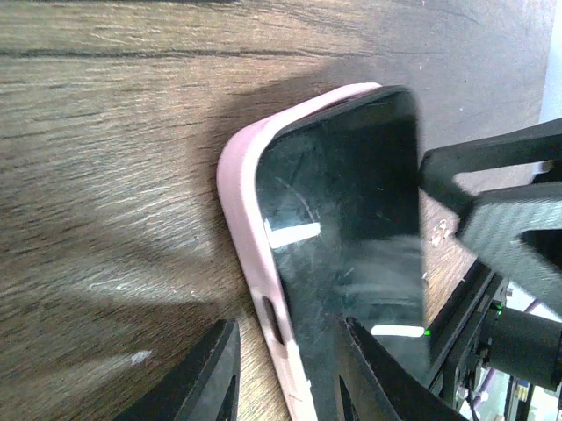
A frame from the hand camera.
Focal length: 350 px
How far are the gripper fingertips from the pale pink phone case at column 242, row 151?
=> 5.3 centimeters
